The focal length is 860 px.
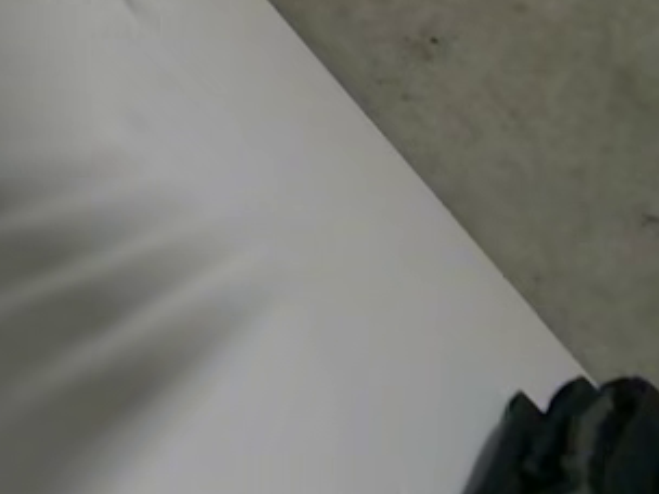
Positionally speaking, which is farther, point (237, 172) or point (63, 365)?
point (237, 172)

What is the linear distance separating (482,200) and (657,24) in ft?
0.574

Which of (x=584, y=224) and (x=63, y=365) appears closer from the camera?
(x=63, y=365)

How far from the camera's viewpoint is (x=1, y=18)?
0.317m

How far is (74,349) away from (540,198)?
482 millimetres

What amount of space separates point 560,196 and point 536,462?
327 mm

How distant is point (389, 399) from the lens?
0.376 m

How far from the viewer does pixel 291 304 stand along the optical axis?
1.182 feet

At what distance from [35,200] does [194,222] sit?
3.27 inches

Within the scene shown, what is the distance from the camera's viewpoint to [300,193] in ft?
1.474

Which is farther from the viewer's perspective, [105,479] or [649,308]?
[649,308]

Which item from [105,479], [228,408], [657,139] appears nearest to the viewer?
[105,479]

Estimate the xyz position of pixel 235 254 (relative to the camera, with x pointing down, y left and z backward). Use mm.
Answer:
(3, 39, -350)

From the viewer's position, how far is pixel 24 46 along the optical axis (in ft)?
1.043

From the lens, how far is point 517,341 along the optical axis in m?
0.584

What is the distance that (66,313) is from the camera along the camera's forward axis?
9.65 inches

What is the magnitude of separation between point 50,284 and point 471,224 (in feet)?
1.547

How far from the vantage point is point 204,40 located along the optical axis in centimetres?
48.9

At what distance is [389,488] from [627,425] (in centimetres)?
11.3

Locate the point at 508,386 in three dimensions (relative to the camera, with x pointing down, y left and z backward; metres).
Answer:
(0.077, -0.098, -0.508)

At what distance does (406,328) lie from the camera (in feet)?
1.449

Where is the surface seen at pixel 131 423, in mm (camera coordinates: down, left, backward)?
(49, 55, -239)

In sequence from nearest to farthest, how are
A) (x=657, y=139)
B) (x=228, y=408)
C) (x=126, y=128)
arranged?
(x=228, y=408), (x=126, y=128), (x=657, y=139)
